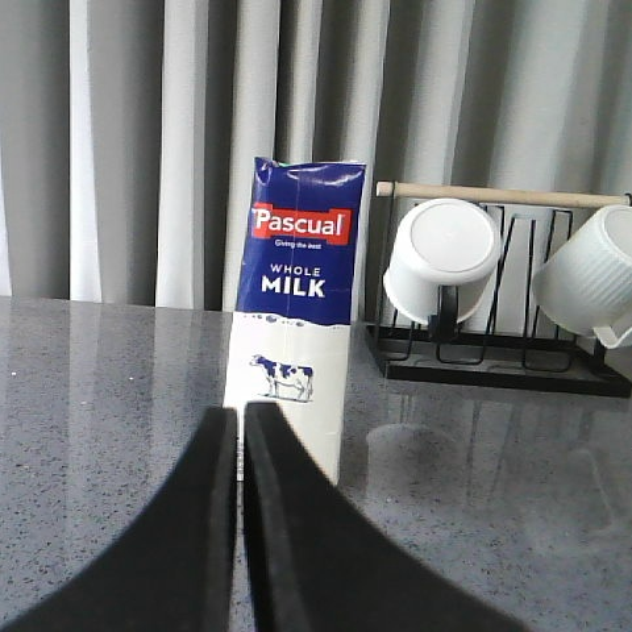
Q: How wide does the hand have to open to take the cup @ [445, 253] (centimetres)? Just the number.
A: 8.5
